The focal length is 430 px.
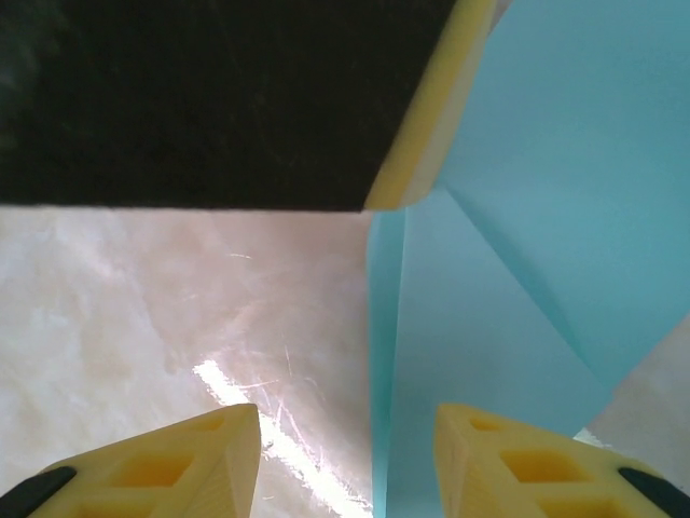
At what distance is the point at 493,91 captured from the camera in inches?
5.28

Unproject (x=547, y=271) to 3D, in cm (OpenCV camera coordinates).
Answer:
(6.1, 0.2, 12.7)

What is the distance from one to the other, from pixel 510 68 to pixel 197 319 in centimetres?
13.3

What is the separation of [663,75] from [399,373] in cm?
11.9

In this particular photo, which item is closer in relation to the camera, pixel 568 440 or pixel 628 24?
pixel 568 440

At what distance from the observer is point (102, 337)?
155mm

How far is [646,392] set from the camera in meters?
0.118

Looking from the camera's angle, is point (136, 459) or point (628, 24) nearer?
point (136, 459)

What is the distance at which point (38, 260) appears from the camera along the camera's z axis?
0.537 feet

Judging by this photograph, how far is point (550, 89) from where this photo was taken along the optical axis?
0.429 feet

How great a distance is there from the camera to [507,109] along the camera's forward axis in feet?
0.437

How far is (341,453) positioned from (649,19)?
162 mm

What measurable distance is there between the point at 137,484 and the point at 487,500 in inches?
2.22

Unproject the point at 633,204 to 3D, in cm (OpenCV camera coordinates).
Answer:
(8.5, -1.7, 12.4)

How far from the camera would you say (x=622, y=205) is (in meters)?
0.124

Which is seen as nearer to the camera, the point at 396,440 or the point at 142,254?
the point at 396,440

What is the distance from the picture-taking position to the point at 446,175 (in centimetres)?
13.6
